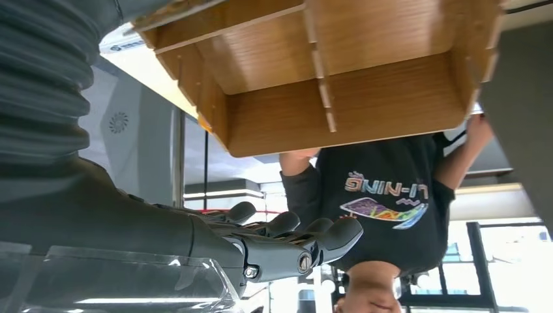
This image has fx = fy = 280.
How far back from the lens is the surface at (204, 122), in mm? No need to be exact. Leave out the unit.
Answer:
218
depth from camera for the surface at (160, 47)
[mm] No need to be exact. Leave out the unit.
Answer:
169
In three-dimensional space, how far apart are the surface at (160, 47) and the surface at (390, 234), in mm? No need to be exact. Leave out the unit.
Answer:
753
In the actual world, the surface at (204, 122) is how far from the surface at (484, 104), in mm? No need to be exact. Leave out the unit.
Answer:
244
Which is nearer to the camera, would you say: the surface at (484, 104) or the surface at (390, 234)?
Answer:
surface at (484, 104)
